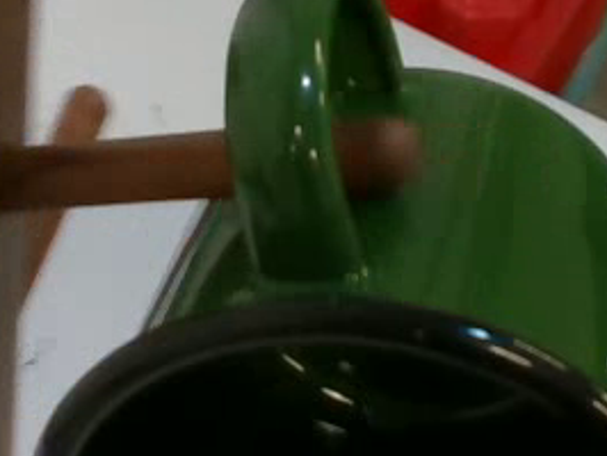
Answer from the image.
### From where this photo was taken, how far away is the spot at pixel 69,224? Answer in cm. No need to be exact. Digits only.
60

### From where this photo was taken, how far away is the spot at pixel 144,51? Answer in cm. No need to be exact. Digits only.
69

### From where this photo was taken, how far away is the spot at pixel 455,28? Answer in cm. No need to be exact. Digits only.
87

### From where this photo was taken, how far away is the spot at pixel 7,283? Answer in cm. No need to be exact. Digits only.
24

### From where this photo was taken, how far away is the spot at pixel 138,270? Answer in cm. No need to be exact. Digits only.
59

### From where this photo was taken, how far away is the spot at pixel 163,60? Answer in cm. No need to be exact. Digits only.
69

